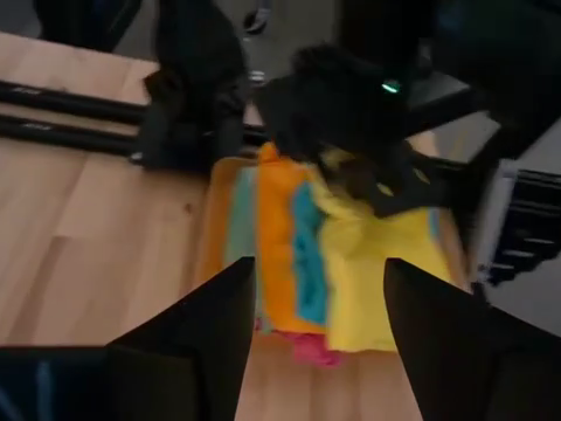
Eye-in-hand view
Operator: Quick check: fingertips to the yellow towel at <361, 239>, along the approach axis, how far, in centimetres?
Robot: 17.0 cm
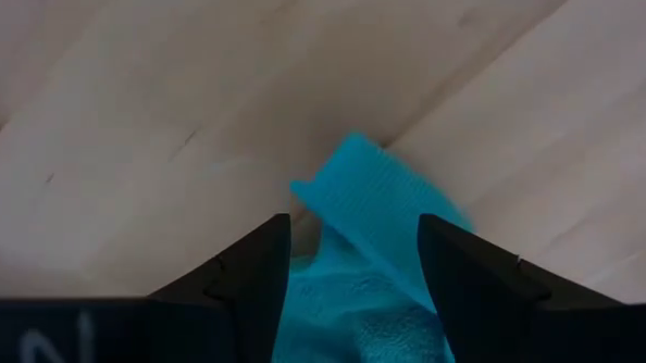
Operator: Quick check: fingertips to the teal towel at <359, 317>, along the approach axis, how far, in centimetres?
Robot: 2.3 cm
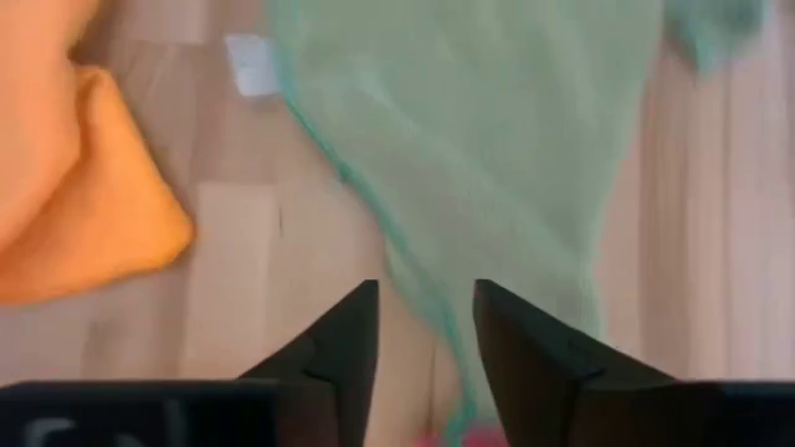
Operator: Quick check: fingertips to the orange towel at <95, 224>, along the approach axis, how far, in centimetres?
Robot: 9.6 cm
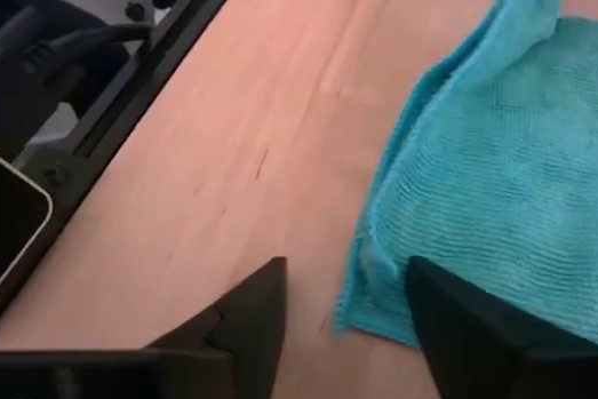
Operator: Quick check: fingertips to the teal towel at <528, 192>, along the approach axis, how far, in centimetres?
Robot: 0.7 cm
